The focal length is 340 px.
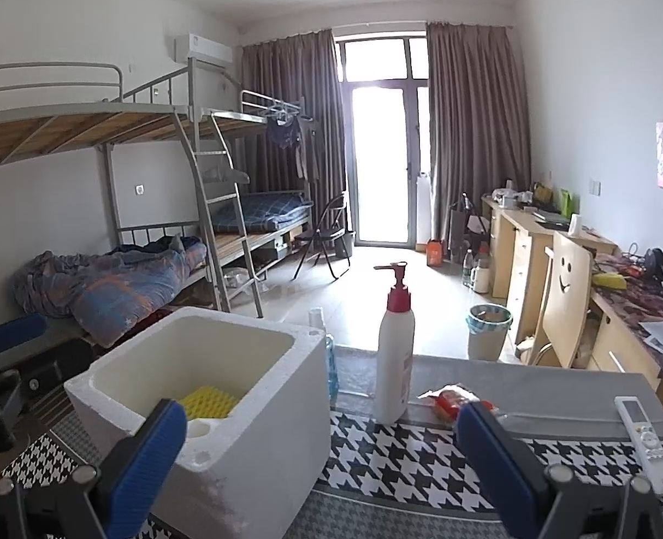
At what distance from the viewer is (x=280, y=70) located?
3.58m

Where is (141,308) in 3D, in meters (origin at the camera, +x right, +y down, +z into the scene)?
(-0.859, 0.157, 1.340)

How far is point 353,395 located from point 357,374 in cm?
4.9

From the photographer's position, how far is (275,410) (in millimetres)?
209

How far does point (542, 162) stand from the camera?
2665 millimetres

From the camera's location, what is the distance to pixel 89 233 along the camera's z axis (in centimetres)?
209.1

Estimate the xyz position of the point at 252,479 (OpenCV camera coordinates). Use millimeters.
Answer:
(-52, 135, 182)

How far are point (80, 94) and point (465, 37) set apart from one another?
3.78 meters

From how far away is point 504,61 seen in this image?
2.82m

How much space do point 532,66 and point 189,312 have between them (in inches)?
146.98

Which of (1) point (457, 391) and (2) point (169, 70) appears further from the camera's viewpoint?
(2) point (169, 70)

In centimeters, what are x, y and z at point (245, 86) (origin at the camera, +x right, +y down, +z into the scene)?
(-107.1, -240.0, 376.8)

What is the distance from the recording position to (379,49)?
133.44 inches

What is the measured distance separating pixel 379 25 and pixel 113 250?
3653mm

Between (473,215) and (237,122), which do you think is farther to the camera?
(473,215)

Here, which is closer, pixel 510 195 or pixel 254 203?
pixel 510 195

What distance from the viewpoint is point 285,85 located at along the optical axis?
3.62 metres

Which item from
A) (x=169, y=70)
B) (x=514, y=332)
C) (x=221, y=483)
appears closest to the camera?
(x=221, y=483)

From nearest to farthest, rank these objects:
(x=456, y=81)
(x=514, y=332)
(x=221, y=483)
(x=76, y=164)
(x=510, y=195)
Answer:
(x=221, y=483) → (x=514, y=332) → (x=76, y=164) → (x=510, y=195) → (x=456, y=81)

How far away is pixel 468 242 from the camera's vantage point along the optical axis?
3.03 metres

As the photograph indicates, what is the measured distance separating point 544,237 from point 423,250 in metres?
2.38

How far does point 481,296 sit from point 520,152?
5.875ft

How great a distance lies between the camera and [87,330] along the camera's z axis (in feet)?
3.94
